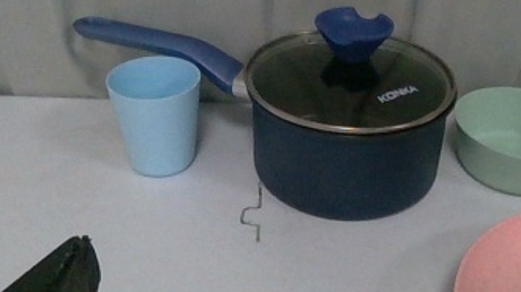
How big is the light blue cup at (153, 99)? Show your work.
Real size ~ 10.3 cm
Opposite edges: (153, 57), (153, 175)
Size in the image = 175 - 57 = 118 px
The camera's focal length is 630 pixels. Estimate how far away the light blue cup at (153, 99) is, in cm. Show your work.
Depth = focal length * real size / size in the image = 630 * 10.3 / 118 = 55.0 cm
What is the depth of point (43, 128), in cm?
60.8
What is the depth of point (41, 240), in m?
0.478
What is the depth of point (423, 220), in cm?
50.4
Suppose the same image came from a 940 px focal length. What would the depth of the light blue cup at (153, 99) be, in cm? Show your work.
Depth = focal length * real size / size in the image = 940 * 10.3 / 118 = 82.1 cm
